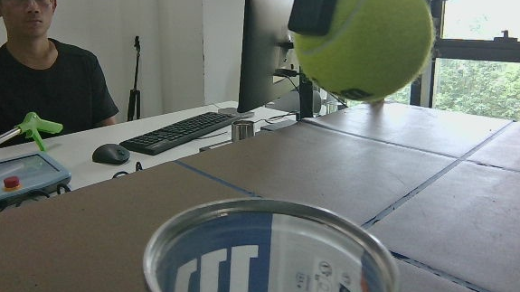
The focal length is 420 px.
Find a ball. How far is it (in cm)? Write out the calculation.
Location: (374, 48)
Opposite edges: (335, 10), (417, 75)
Size in pixels = sqrt((417 - 335)**2 + (75 - 10)**2) = 105 px
Actual size ~ 5.4 cm
Depth = focal length * actual size / size in pixels = 420 * 5.4 / 105 = 21.6 cm
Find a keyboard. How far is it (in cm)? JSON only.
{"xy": [159, 140], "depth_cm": 124.0}
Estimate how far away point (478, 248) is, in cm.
51.2
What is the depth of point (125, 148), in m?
1.229
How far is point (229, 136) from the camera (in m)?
1.333
